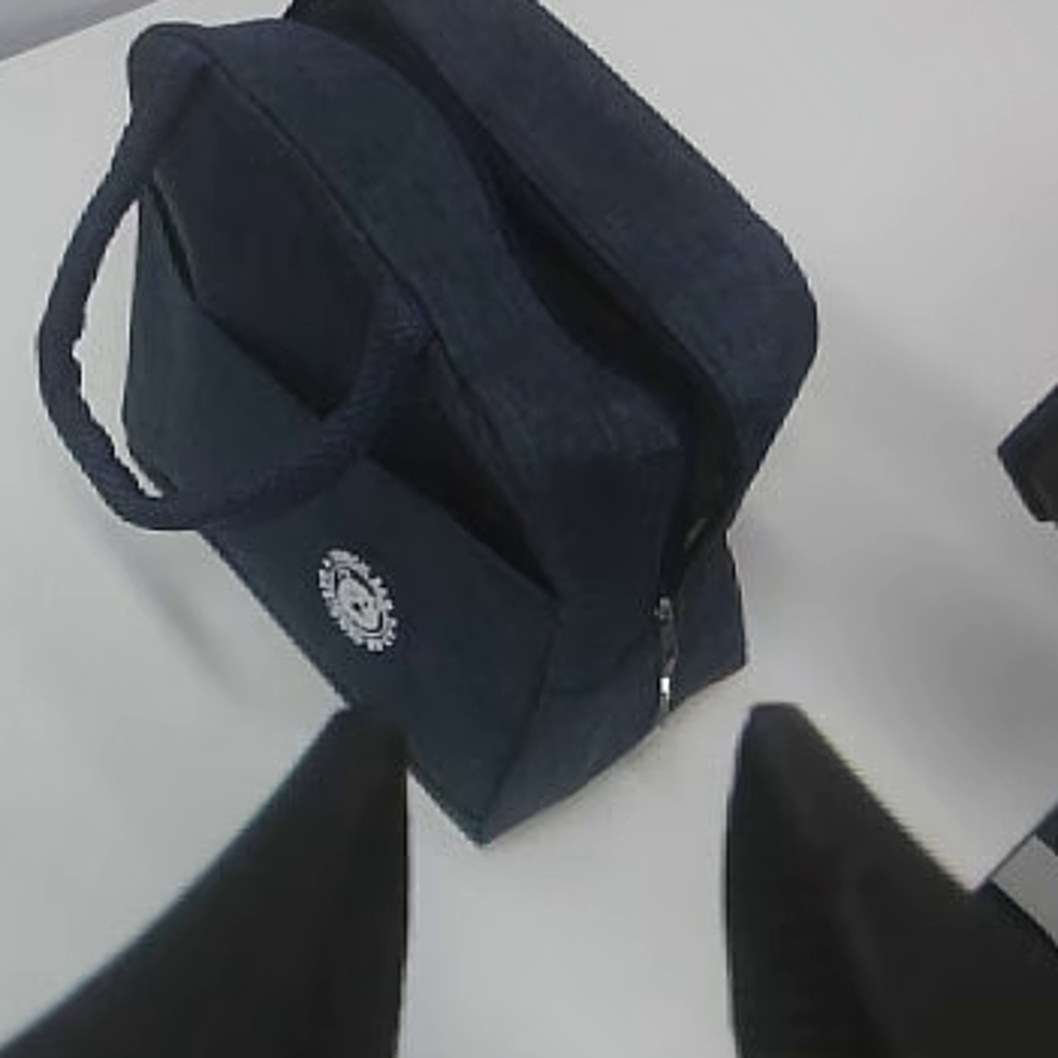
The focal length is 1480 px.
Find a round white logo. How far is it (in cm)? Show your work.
Pixel: (354, 592)
Endpoints: (333, 550), (382, 649)
Apparent size = sqrt((382 - 333)^2 + (649 - 550)^2) = 110 px
Real size: about 3.4 cm
Depth = focal length * real size / apparent size = 1480 * 3.4 / 110 = 45.7 cm
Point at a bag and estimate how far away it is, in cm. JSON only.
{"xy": [474, 348], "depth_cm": 35.7}
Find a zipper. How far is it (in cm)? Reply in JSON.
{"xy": [571, 275], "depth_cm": 38.6}
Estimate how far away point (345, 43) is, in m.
0.42
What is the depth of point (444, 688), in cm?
43.0
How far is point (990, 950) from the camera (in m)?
0.08
